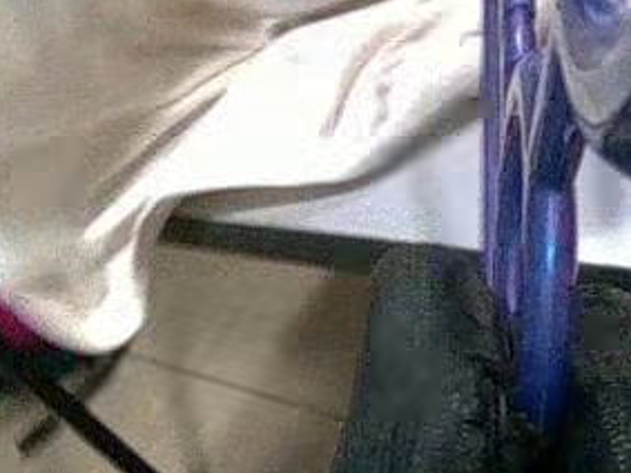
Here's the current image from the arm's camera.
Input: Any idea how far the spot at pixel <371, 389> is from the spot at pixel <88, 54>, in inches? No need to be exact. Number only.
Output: 8
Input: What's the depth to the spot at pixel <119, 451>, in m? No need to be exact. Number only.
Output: 1.07
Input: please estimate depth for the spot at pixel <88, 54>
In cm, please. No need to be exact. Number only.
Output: 26
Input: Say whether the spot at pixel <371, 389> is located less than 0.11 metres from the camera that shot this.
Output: Yes
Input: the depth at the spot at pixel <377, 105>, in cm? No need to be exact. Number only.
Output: 24
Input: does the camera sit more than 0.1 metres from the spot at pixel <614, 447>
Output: No
